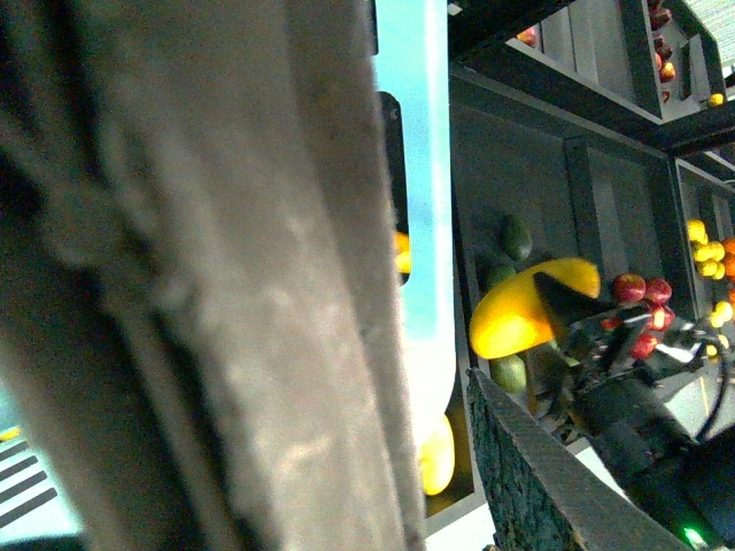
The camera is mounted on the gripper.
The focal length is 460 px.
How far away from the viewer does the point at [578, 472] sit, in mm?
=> 70mm
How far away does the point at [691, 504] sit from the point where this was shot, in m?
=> 0.266m
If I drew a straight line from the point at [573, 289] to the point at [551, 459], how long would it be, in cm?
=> 29.0cm
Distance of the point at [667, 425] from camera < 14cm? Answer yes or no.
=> no
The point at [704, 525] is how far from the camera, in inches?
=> 10.3in
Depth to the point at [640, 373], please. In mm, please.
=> 341mm
